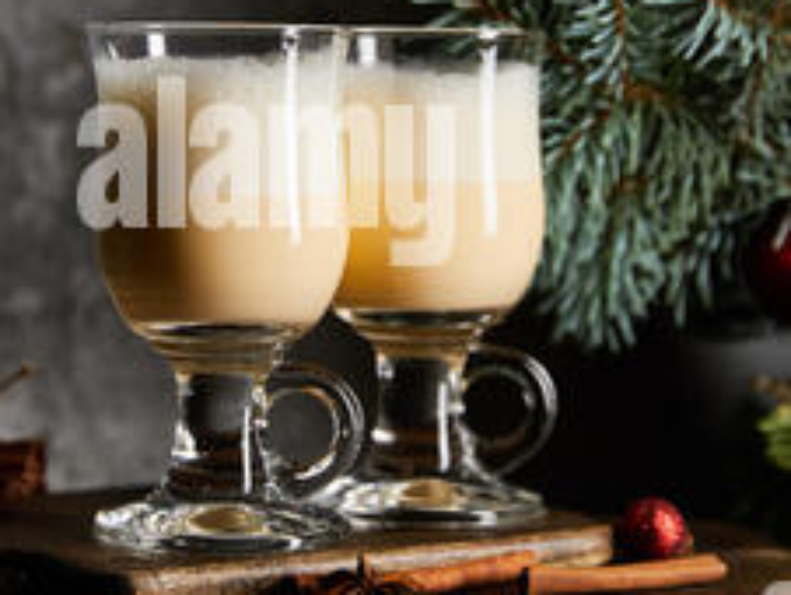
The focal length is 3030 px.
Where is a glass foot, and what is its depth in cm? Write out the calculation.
Position in the image: (218, 526)
Edge pixels: (96, 526), (348, 526)
Size in the image = 348 − 96 = 252 px
True size ≈ 7.4 cm
Depth = focal length × true size / size in the image = 3030 × 7.4 / 252 = 89.0 cm
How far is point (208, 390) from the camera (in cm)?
90.3
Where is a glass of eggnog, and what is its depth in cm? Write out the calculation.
Position in the image: (225, 264)
Edge pixels: (211, 26), (239, 551)
Size in the image = √((239 − 211)² + (551 − 26)²) = 526 px
True size ≈ 15.6 cm
Depth = focal length × true size / size in the image = 3030 × 15.6 / 526 = 89.9 cm
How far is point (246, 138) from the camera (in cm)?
89.2
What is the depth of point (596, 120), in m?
0.98
